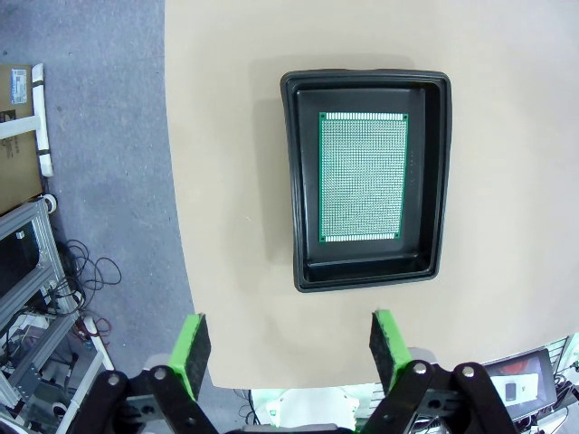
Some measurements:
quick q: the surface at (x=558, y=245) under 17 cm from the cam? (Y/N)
N
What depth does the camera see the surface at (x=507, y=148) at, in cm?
27.6 cm
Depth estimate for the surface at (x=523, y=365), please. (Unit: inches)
22.6 in
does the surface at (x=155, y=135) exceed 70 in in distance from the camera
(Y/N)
N
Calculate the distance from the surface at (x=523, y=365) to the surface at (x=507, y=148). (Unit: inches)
24.0 in
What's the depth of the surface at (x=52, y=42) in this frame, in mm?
925 mm
